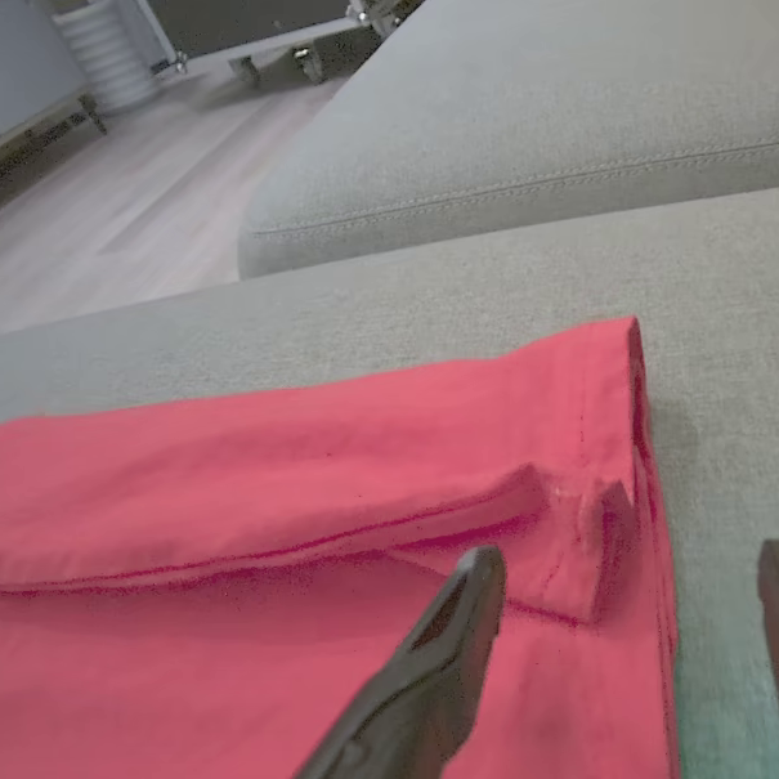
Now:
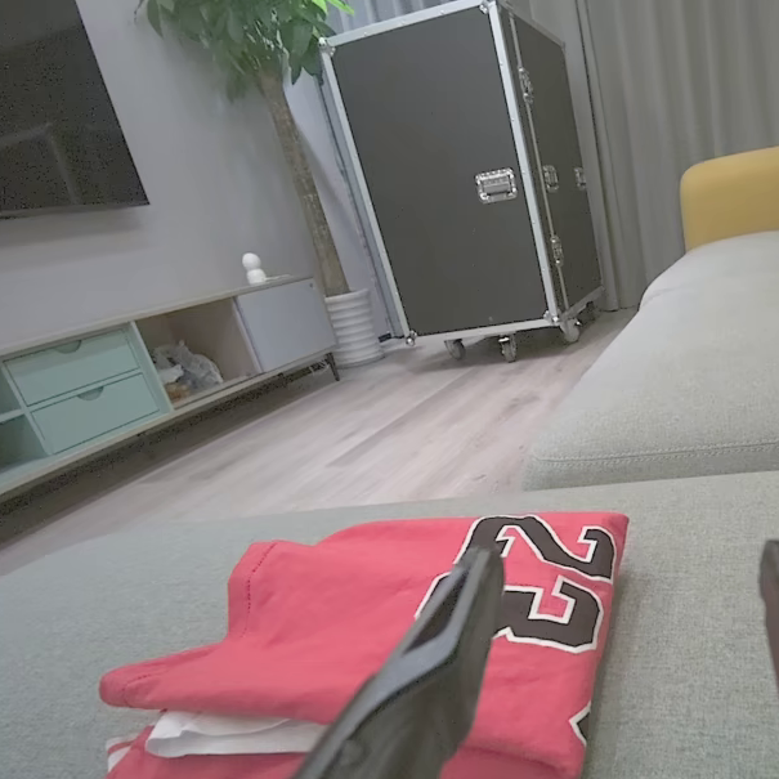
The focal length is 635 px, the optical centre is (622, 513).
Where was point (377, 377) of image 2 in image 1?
[155, 124]
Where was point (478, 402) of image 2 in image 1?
[277, 145]
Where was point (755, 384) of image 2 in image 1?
[532, 89]
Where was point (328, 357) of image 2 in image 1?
[86, 103]
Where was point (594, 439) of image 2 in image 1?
[314, 195]
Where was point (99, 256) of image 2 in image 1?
out of view
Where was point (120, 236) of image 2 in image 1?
out of view
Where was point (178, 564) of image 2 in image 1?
out of view
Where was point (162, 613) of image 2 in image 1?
out of view
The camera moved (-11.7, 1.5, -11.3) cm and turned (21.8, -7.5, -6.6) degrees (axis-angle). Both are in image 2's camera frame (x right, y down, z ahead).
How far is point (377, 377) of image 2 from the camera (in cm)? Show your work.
In image 1: (155, 124)
Lens distortion: too large to triangulate
Depth by eye ≈ 293.5 cm
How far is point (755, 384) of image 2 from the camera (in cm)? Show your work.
In image 1: (532, 89)
Lens distortion: small
With the camera's turn undone = (532, 89) rotated by (-21.8, 7.5, 6.6) degrees = (653, 378)
Shift in x = 653 - 755 = -102 px
Pixels from centre = 653 - 622 = 31 px
Depth = (focal length × move right - pixels from centre × move ahead) / shift = (635 × (-11.7) - 31 × (-11.3)) / (-102) = (-7429.5 - (-350.3)) / (-102) = -7079.2 / (-102) = 69.4 cm
